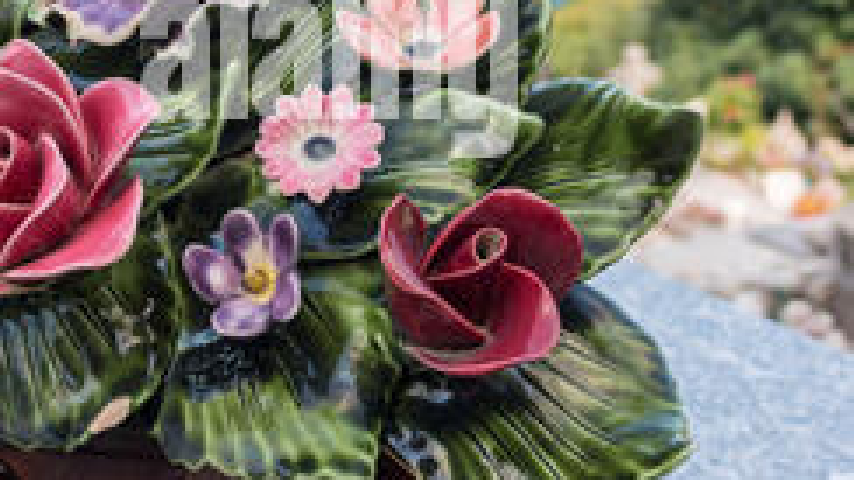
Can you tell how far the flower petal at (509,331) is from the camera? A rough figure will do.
About 599mm
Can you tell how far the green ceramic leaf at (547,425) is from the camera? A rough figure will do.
About 615mm
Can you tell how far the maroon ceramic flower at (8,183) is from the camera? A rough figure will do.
About 594mm
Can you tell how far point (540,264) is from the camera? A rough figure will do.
About 605mm
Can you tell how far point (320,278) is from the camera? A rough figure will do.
About 634mm
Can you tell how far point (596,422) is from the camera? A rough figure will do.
About 614mm
